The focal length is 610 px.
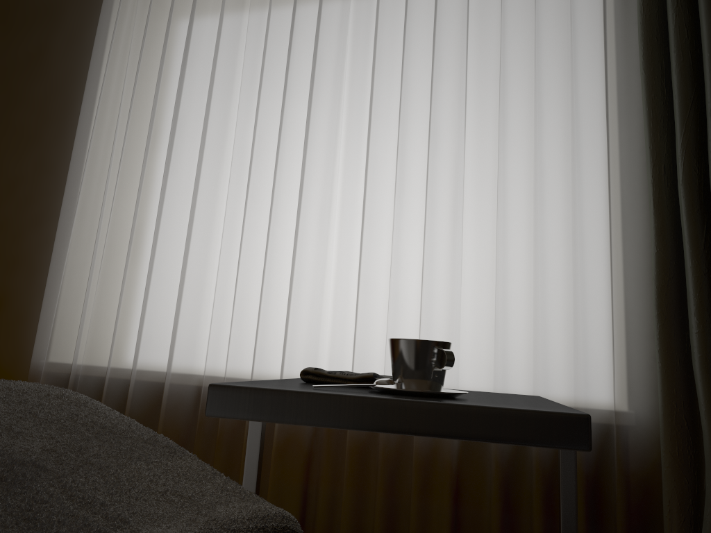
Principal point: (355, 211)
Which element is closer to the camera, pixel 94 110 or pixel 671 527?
pixel 671 527

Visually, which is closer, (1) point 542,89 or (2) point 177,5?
(1) point 542,89

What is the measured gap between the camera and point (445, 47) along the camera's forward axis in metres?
2.09

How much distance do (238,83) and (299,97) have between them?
285mm

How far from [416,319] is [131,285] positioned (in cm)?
106

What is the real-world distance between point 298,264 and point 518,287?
2.32 feet

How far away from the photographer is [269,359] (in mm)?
2014

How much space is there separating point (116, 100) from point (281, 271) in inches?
42.3

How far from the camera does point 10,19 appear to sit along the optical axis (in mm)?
2961

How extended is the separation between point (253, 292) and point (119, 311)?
1.71 feet

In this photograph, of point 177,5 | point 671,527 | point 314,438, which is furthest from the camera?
point 177,5

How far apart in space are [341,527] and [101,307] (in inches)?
45.5

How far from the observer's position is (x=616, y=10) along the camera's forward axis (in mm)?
1926

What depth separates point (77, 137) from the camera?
2527mm

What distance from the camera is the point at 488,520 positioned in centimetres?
170

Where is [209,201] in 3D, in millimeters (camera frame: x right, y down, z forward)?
(-529, -35, 2219)

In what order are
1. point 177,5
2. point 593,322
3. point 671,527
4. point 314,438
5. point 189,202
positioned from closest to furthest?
point 671,527
point 593,322
point 314,438
point 189,202
point 177,5

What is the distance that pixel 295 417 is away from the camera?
806mm

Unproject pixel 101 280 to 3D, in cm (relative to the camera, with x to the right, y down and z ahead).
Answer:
(-94, 25, 227)

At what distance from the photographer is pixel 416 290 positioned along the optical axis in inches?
76.2

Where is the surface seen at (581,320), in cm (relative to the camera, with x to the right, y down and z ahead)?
(63, 31, 172)

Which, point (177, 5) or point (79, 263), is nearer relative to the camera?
point (79, 263)

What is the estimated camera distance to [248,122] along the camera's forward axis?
7.45ft
